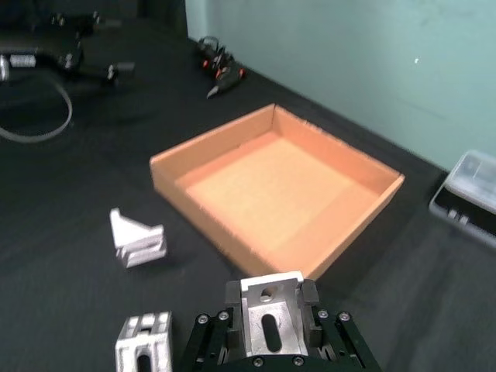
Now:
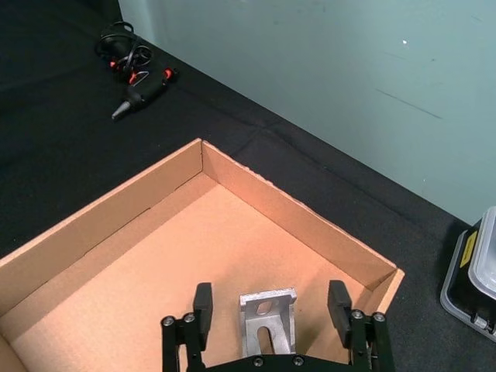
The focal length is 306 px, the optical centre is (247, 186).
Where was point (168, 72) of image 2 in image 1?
[241, 71]
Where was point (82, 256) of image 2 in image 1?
[202, 165]
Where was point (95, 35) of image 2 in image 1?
[183, 47]
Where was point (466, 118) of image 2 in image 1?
[466, 119]
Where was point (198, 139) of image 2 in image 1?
[273, 104]
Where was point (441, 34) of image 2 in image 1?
[444, 54]
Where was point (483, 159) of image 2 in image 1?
[480, 152]
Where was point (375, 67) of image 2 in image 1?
[393, 79]
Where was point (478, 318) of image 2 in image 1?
[451, 211]
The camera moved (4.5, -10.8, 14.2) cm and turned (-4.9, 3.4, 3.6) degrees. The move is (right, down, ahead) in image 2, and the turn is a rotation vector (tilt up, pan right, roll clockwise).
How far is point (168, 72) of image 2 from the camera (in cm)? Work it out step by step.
Same point in image 1: (241, 71)
Lens distortion: small
With the camera's turn undone = (241, 71) rotated by (4.9, -3.4, -3.6) degrees = (214, 41)
Disparity in x = 214 − 168 = 46 px
Pixels from centre = 214 − 247 = -33 px
Depth = (focal length × move right − pixels from centre × move ahead) / disparity = (306 × 4.5 − (-33) × 14.2) / 46 = (1377 − (-468.6)) / 46 = 1845.6 / 46 = 40.1 cm
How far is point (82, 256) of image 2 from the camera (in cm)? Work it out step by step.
Same point in image 1: (202, 165)
Lens distortion: small
With the camera's turn undone = (202, 165) rotated by (4.9, -3.4, -3.6) degrees = (181, 142)
Disparity in y = 142 − 256 = -114 px
Pixels from centre = 142 − 186 = -44 px
Depth = (focal length × move down − pixels from centre × move ahead) / disparity = (306 × (-10.8) − (-44) × 14.2) / (-114) = (-3304.8 − (-624.8)) / (-114) = -2680 / (-114) = 23.5 cm
